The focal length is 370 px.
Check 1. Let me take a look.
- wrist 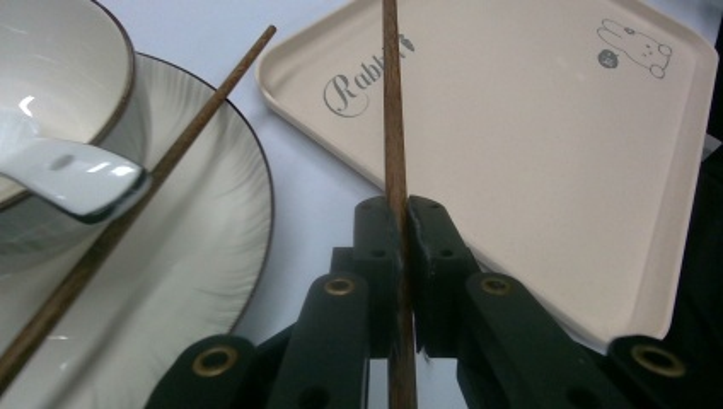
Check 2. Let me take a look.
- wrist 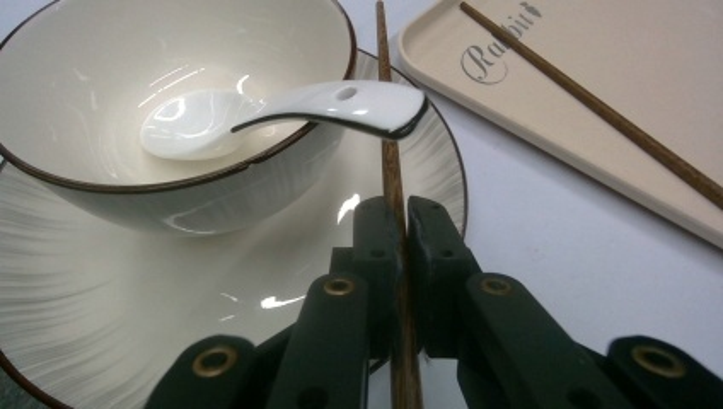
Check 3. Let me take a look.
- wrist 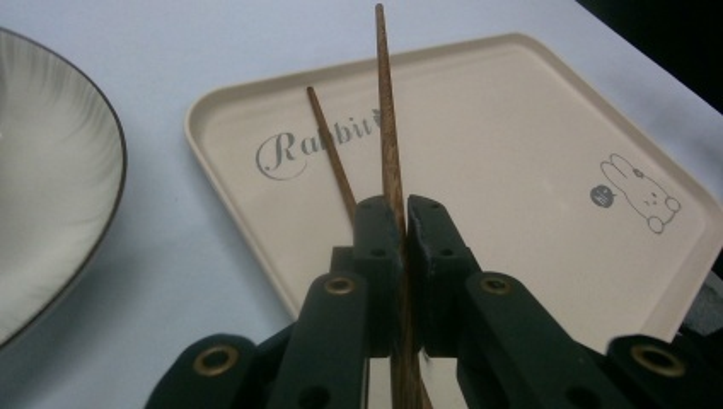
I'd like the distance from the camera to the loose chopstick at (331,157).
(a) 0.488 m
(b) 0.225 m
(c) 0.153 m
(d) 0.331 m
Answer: (b)
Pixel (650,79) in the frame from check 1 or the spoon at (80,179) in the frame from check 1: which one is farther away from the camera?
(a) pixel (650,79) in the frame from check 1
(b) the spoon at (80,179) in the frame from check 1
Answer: (a)
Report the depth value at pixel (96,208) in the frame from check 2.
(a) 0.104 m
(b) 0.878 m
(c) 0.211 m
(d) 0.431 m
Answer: (a)
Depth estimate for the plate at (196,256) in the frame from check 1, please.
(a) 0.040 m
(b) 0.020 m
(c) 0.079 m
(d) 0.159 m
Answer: (d)
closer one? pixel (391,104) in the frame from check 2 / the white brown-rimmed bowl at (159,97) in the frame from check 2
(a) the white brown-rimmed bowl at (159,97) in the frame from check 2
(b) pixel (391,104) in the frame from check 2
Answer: (b)
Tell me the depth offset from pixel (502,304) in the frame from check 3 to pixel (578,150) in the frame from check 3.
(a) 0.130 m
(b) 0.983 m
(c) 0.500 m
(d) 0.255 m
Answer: (d)
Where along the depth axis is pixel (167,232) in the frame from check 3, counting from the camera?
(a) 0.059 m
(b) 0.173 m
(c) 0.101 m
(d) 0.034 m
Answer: (b)
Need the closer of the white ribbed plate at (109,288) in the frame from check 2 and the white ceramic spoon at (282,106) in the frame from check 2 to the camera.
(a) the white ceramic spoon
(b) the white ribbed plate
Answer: (a)
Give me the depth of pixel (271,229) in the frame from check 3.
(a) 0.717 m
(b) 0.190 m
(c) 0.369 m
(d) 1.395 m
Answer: (b)
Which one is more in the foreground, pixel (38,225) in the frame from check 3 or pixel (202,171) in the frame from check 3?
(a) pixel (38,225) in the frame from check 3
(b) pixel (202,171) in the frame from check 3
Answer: (a)
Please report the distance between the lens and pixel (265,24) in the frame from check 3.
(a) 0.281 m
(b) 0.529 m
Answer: (a)
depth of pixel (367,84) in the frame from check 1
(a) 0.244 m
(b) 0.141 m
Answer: (a)
